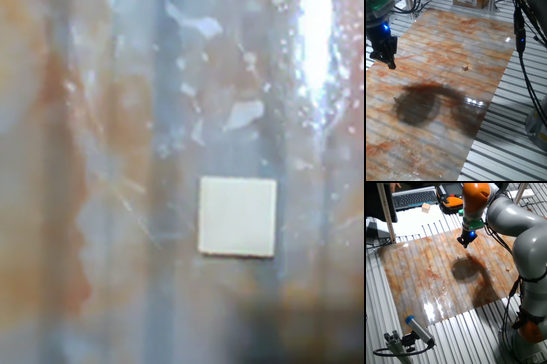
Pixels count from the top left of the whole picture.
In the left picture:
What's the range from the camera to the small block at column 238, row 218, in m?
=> 0.383 m.
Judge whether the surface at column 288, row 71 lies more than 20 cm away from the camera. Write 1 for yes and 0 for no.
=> 1
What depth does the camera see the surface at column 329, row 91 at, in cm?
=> About 40.6 cm from the camera.
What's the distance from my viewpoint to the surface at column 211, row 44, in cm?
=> It's about 41.1 cm away.
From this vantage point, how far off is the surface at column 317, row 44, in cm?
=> Estimated at 40.6 cm.
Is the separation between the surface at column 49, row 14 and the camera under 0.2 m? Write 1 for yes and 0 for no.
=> 0
